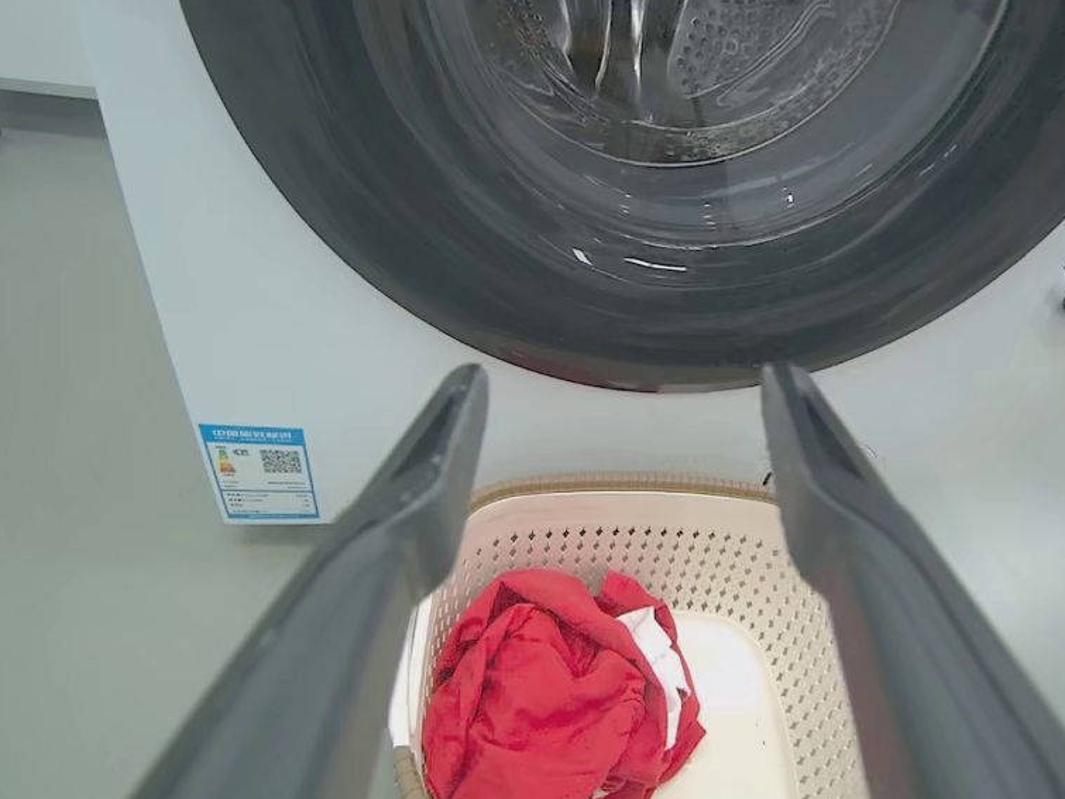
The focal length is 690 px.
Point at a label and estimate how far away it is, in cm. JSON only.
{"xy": [258, 462], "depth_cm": 50.6}
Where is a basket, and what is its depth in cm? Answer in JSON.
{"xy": [684, 532], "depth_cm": 52.8}
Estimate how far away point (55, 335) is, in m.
0.69
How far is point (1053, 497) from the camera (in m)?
0.86
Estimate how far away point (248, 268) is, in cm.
39.8
